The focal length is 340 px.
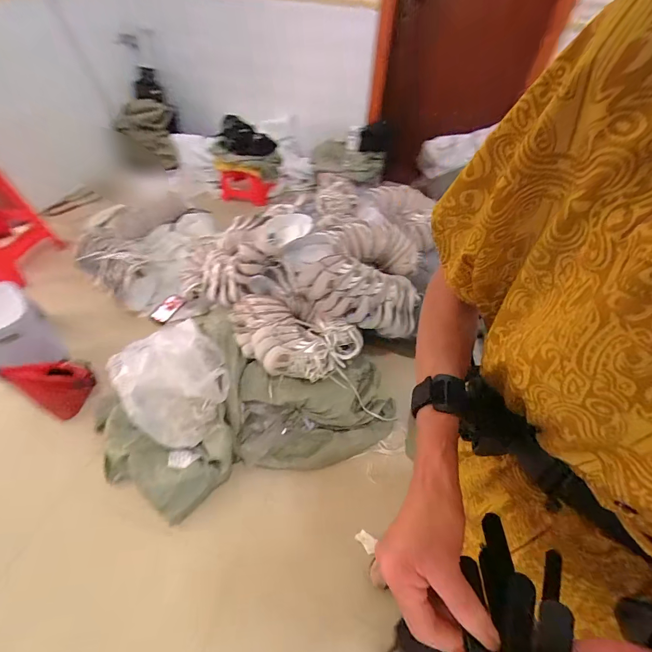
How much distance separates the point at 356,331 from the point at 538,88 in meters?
1.010

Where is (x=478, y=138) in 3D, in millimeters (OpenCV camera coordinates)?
(906, -1116, 2021)

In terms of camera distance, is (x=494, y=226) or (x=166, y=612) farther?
(x=166, y=612)

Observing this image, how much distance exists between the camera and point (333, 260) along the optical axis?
1.146 meters

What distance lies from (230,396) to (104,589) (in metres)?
0.681

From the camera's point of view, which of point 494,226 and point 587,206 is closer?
point 587,206

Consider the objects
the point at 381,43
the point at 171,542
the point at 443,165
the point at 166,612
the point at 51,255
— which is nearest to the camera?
the point at 166,612

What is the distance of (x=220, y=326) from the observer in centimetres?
127.4

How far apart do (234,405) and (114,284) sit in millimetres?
914

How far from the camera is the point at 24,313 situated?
1.290m

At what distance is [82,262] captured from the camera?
168.2cm

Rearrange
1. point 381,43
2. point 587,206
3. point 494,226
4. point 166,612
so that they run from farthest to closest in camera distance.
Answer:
point 381,43 > point 166,612 > point 494,226 > point 587,206

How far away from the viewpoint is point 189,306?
5.128ft

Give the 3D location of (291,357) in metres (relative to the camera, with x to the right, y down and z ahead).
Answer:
(-0.111, 0.104, 1.112)

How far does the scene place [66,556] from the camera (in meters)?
1.058

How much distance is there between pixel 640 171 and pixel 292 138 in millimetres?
2583

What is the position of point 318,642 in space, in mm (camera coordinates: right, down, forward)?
(-21, 955, 1025)

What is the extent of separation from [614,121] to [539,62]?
220.0cm

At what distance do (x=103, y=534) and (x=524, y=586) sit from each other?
52.86 inches

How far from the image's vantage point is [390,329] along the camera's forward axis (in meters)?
1.234

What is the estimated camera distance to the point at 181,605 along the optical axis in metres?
1.072

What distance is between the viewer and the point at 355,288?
117.0cm
